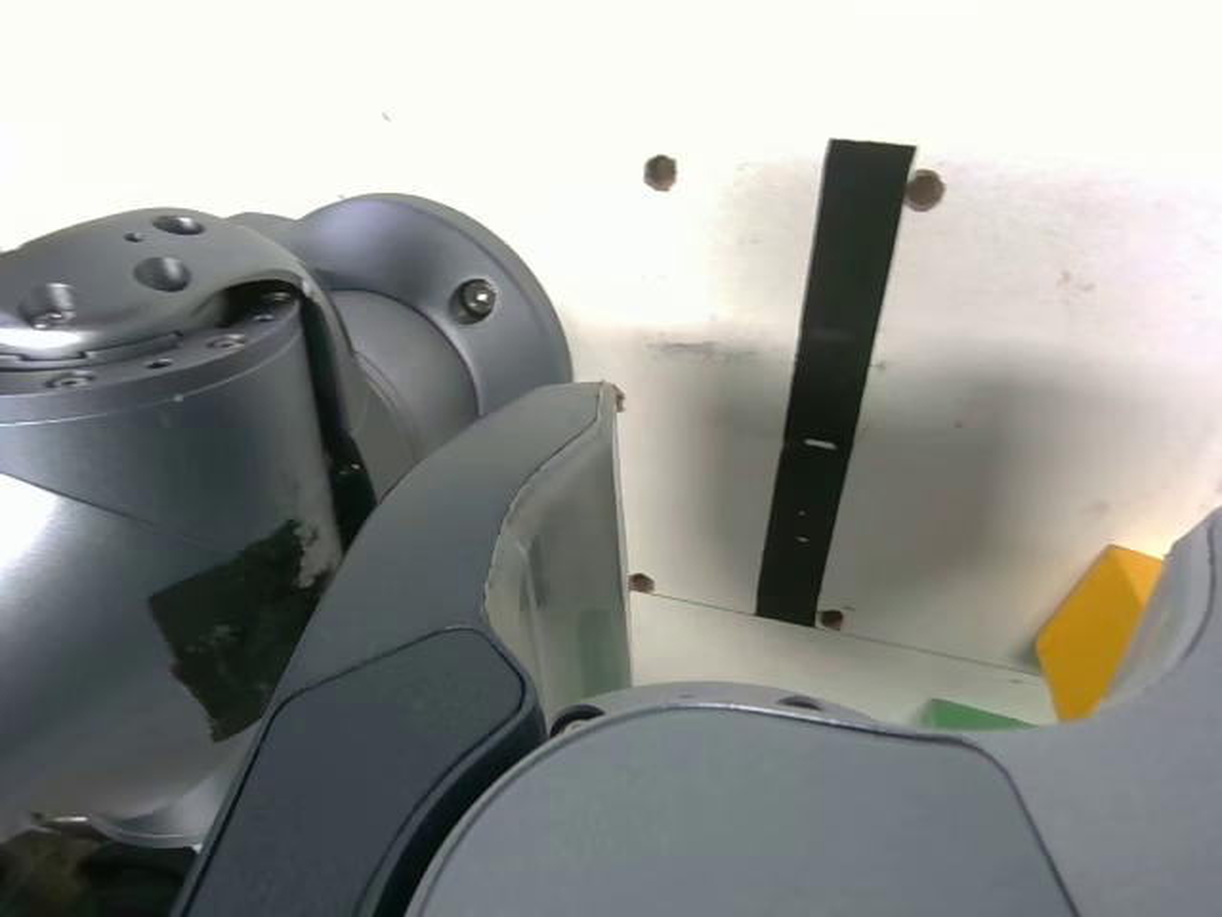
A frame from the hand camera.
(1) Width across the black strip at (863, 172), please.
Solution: 19 mm.
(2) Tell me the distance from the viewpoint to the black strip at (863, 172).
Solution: 178 mm.
